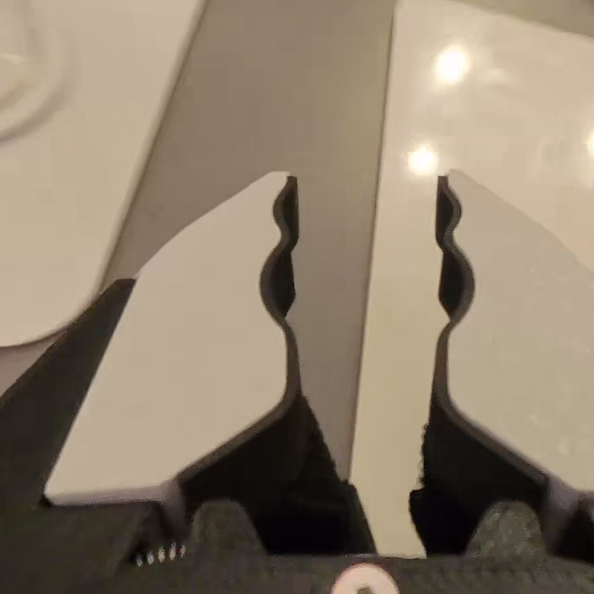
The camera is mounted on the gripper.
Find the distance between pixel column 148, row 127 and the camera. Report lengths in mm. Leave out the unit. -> 252
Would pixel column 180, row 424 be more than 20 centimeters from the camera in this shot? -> No.
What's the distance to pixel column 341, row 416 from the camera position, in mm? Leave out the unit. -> 224
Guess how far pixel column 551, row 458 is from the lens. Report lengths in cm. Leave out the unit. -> 6.5
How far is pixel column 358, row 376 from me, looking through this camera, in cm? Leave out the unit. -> 23.0
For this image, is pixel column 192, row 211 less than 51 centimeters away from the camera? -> Yes.
